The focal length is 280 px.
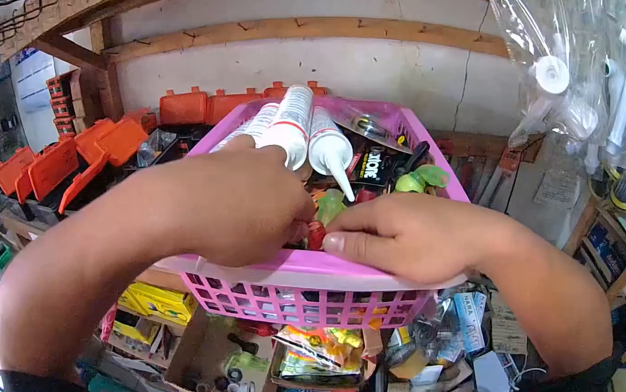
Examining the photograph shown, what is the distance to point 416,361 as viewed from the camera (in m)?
0.527

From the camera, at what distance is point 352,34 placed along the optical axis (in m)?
0.509

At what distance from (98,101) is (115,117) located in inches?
2.96

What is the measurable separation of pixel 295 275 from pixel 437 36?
0.561 meters

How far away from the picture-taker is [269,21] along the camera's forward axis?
0.488 meters

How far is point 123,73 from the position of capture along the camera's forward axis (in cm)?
58.7

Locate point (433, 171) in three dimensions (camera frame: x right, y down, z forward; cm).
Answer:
(13.0, -2.4, 28.1)

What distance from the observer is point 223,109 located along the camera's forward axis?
644 mm

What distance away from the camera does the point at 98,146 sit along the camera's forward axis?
16.99 inches

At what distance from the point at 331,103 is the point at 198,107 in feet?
1.168

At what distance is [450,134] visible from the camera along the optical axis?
25.86 inches

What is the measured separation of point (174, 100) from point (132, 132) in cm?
15.7

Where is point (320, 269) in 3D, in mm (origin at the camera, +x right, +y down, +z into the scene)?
(5, 49, 181)

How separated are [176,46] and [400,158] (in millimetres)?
567

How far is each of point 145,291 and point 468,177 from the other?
31.62 inches

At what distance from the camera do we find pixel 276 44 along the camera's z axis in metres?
0.541

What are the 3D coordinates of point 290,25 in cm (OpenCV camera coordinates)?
(-4.4, -34.4, 49.4)

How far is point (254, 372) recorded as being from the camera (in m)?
0.475
